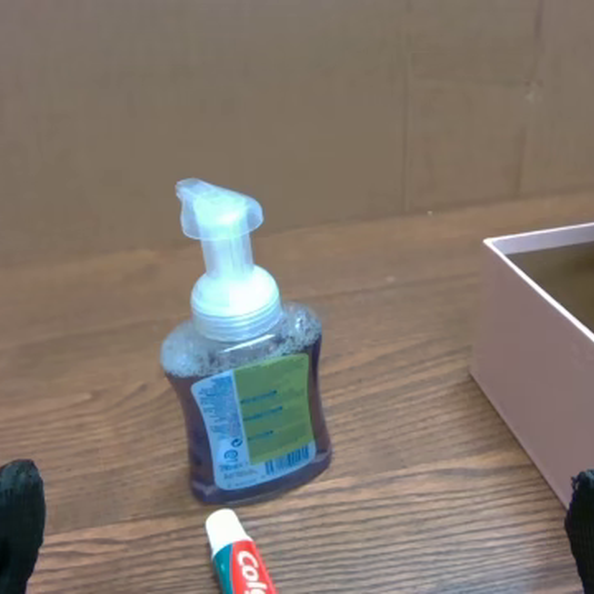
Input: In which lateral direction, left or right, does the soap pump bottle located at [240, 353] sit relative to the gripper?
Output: Left
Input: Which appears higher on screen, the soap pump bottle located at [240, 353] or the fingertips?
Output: The soap pump bottle located at [240, 353]
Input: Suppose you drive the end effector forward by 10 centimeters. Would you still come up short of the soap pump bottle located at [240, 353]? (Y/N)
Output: Y
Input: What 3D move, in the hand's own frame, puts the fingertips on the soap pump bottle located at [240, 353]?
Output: Left: 1.3 inches, down: 2.4 inches and forward: 5.7 inches
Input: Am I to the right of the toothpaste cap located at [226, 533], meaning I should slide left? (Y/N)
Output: Y
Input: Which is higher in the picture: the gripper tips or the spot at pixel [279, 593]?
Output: The gripper tips
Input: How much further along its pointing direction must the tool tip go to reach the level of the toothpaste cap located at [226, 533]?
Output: About 4.4 inches
